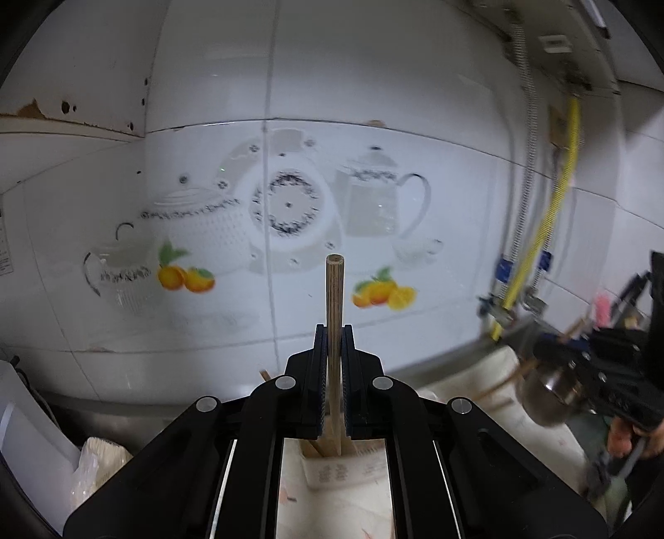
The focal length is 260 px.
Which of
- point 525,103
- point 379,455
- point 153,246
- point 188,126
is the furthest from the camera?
point 525,103

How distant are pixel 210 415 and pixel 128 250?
9.28 inches

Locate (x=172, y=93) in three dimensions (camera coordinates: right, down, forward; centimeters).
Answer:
(-15.5, -16.6, 16.3)

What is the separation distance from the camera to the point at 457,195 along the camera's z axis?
312mm

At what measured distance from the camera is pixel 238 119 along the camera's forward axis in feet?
0.652

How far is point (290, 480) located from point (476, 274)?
454 mm

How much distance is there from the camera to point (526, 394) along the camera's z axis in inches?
15.29

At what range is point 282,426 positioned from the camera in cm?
6.5

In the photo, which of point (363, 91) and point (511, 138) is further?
point (511, 138)

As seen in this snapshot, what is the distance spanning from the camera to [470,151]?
29.3 centimetres

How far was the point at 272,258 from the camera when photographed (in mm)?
263

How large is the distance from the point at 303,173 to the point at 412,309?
24.4cm

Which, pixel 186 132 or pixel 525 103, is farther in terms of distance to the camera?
pixel 525 103

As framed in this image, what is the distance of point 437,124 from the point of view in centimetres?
26.3

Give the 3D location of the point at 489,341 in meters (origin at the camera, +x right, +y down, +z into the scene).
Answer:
(0.333, 0.158, 0.462)

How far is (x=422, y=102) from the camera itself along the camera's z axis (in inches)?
9.71

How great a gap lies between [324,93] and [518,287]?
0.486 metres
